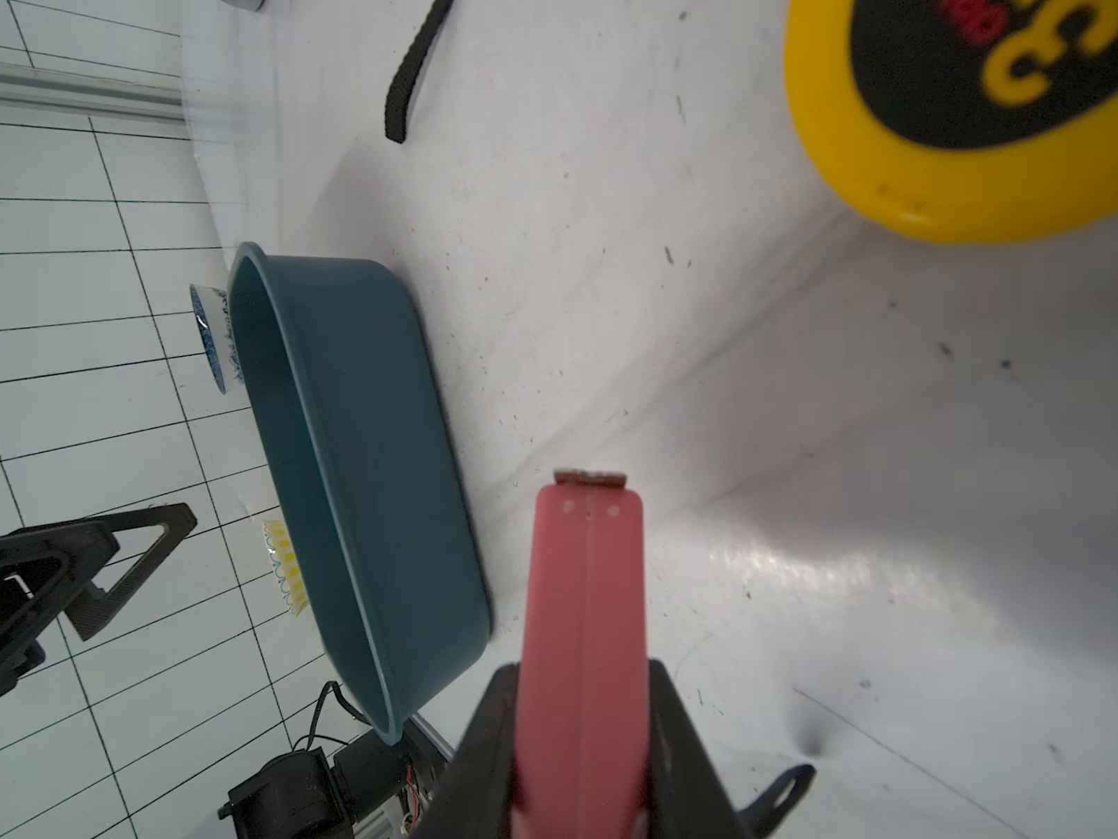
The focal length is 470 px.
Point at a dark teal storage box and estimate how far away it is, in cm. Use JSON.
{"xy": [328, 339], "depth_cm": 20.4}
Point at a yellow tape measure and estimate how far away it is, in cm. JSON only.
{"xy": [990, 120], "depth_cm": 5.8}
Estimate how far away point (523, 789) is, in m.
0.066
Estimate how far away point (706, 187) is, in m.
0.114
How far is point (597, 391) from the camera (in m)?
0.160
